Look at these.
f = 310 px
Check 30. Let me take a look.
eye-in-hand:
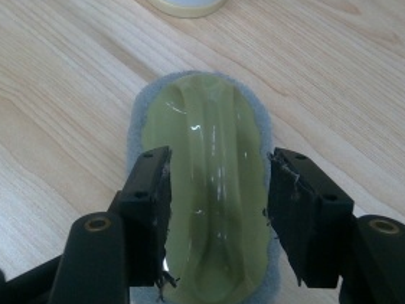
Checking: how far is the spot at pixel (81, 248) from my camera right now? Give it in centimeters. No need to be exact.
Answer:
6
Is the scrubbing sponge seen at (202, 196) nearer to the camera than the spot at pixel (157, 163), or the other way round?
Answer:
spot at pixel (157, 163)
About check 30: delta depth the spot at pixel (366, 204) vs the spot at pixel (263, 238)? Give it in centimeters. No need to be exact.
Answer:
5
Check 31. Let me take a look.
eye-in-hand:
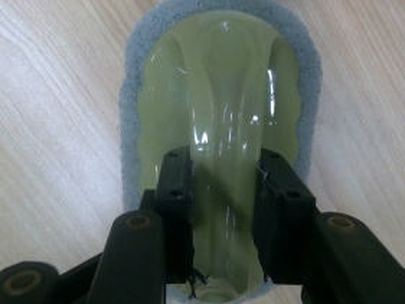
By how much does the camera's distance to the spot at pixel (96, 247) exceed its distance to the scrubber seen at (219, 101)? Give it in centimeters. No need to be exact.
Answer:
9
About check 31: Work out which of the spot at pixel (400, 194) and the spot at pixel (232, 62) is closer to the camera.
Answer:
spot at pixel (232, 62)
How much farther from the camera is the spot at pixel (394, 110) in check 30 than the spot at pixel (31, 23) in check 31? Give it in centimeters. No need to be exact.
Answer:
5
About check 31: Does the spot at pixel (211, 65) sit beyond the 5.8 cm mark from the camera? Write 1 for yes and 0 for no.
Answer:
1
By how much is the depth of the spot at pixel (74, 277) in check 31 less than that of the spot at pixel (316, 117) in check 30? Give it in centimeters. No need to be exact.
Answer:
14
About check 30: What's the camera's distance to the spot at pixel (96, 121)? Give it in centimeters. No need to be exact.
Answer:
19
